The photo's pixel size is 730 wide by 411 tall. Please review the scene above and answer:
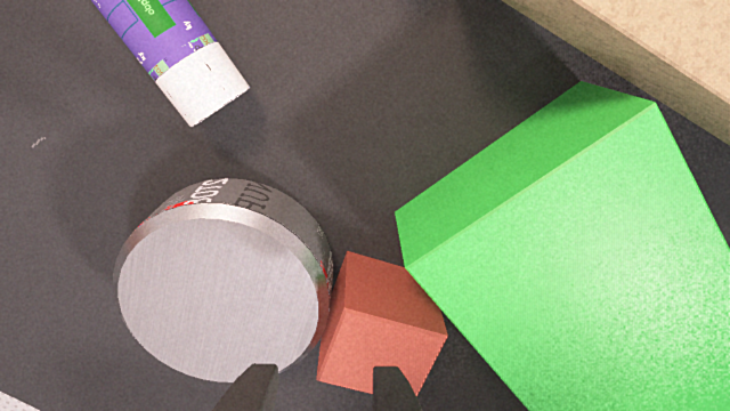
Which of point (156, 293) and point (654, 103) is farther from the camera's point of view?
point (156, 293)

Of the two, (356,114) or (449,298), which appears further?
(356,114)

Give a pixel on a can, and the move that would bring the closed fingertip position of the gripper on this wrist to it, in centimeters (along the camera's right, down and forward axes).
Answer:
(226, 280), offset (-4.1, -2.2, 3.6)

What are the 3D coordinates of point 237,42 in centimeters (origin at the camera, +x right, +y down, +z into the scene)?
(-4.8, -6.1, 16.4)

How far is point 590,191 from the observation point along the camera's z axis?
138 mm

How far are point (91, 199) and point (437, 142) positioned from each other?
150mm

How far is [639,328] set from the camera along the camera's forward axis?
0.523 ft

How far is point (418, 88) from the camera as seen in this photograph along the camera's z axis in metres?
0.171

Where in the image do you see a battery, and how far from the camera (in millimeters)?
(177,54), 141 millimeters

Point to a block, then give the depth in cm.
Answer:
(379, 325), 16.2 cm

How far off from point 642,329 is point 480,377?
9.4cm

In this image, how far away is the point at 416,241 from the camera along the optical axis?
15.8 centimetres

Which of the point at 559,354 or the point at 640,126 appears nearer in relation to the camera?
the point at 640,126

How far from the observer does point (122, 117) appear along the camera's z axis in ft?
0.572

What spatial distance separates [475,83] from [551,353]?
0.351 ft

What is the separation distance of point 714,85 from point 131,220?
216 millimetres

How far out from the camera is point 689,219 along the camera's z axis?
14.2 centimetres

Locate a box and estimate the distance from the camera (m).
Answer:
[582, 260], 0.148 m

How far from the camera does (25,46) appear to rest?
0.163 metres

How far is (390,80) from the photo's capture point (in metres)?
0.170

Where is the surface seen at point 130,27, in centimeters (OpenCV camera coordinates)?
(-7.4, -5.6, 13.8)
